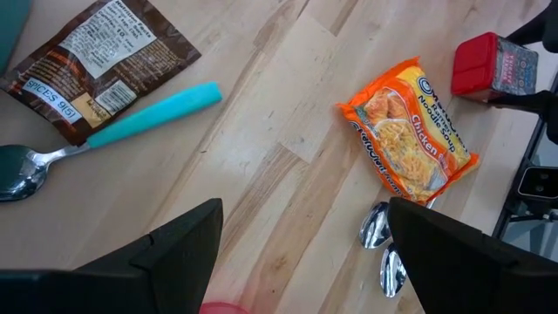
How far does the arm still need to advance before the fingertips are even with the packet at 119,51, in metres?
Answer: Around 0.137m to go.
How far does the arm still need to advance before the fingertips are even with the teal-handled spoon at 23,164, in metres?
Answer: Around 0.086m to go.
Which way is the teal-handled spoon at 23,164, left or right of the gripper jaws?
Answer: It's left for the teal-handled spoon at 23,164.
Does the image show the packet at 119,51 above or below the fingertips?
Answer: In the image, the packet at 119,51 is above the fingertips.
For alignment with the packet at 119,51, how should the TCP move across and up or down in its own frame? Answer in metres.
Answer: It's 0.137m left and 0.060m up.
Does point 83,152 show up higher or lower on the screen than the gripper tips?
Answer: Point 83,152 is higher in the image.
